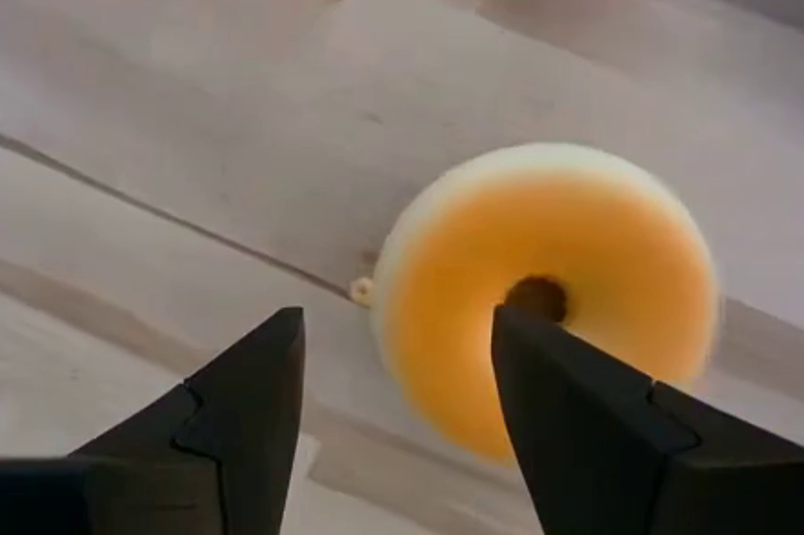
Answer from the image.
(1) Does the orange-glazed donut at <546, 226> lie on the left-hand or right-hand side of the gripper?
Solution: I'd say right.
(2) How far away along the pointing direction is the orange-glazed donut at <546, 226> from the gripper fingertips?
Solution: 3.8 cm in the pointing direction.
